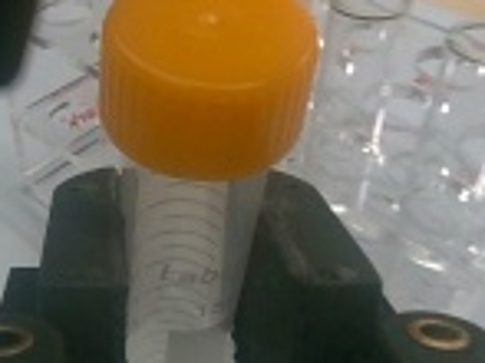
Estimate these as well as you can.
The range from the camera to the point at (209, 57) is 59 mm.
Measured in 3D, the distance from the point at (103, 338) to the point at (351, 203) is 96 mm.
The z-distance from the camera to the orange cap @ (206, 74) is 58 mm.
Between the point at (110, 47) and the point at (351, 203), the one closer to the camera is the point at (110, 47).
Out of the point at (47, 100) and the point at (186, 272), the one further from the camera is the point at (47, 100).
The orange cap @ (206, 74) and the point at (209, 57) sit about 2 mm from each other.
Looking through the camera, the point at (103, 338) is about 72 mm away.
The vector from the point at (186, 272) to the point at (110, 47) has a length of 25 mm.
